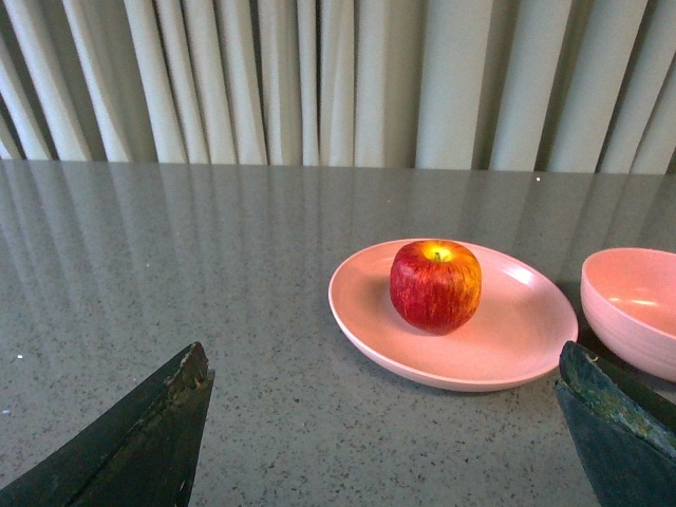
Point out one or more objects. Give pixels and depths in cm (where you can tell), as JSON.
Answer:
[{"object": "plate", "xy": [518, 327], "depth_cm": 34.0}, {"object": "bowl", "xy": [633, 306]}, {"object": "table", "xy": [211, 317], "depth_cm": 36.0}, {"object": "apple", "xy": [436, 287], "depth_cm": 30.0}]

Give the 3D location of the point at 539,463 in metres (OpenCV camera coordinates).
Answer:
(0.117, 0.118, 0.243)

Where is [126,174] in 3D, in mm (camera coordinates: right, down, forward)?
(-345, -138, 683)

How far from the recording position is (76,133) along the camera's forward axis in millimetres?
722

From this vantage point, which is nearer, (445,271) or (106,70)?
(445,271)

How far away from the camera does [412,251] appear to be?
32.2 centimetres

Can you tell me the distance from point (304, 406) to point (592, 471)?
211 mm

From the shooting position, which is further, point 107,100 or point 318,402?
point 107,100

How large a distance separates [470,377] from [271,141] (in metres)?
0.538

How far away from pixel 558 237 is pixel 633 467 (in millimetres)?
488

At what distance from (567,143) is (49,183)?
83.8 centimetres

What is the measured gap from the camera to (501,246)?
485mm

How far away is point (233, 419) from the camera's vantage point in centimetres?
26.6

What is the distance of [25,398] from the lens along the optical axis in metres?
0.279

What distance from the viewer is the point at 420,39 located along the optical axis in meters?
0.646

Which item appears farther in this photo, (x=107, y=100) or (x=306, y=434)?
(x=107, y=100)

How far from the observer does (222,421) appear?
0.869 ft

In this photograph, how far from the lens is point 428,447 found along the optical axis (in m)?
0.251
